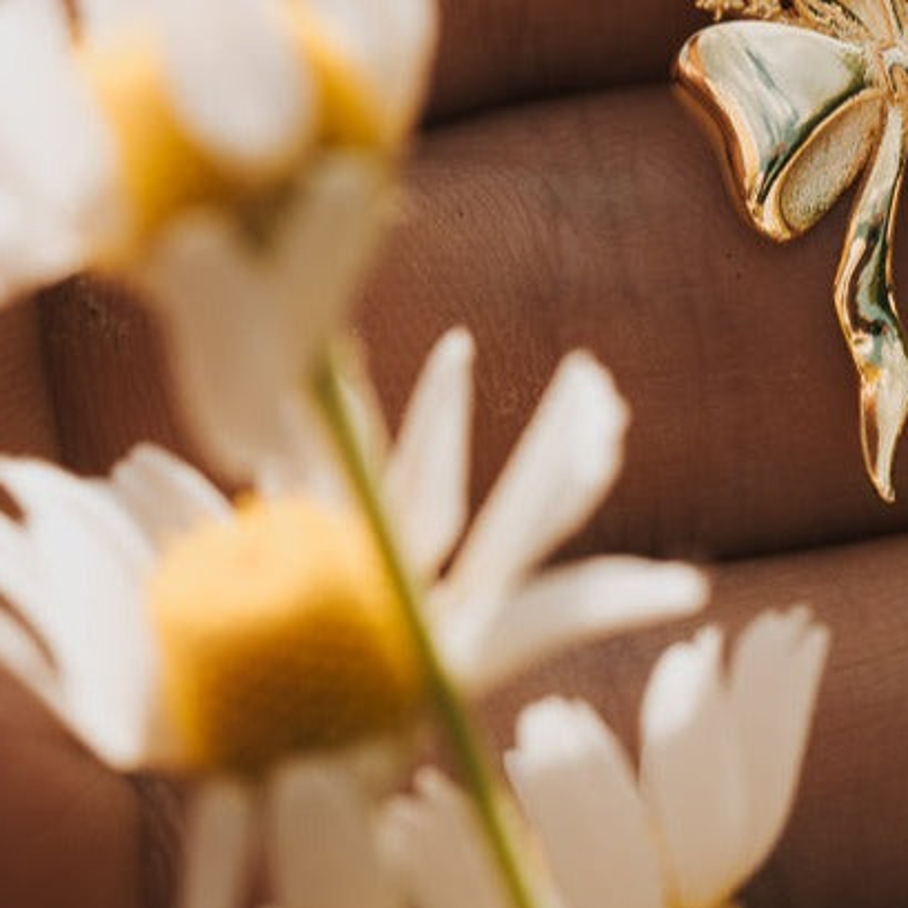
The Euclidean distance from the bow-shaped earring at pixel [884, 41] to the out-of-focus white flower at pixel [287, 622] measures two inches.
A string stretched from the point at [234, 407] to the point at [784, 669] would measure one inch.
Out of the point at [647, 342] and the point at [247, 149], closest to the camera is the point at [247, 149].
